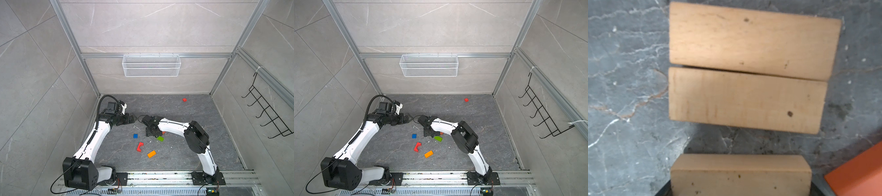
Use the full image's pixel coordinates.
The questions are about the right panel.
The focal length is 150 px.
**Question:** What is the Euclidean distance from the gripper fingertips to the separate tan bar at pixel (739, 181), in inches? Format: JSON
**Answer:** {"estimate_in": 0.7}

